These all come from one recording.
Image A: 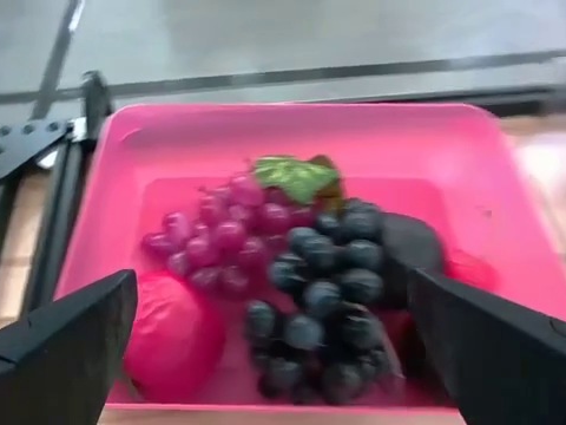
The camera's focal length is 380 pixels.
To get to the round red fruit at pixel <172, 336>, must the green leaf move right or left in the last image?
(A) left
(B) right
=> A
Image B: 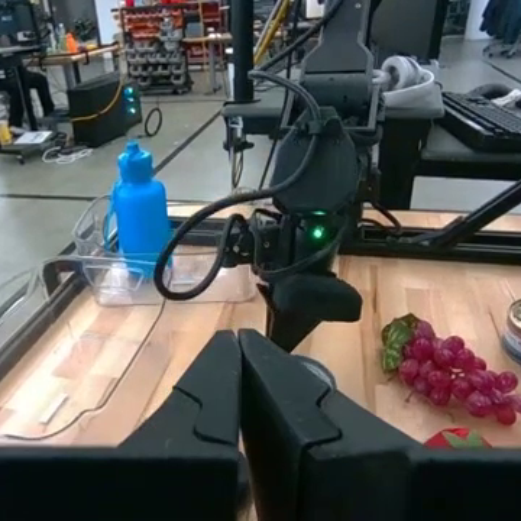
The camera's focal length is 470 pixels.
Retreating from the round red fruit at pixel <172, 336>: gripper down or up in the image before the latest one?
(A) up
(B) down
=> A
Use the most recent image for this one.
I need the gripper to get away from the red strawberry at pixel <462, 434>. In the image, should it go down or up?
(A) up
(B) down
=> A
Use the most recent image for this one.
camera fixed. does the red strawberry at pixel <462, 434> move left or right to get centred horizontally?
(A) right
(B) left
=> B
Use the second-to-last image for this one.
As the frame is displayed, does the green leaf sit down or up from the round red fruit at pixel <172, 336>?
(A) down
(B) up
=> B
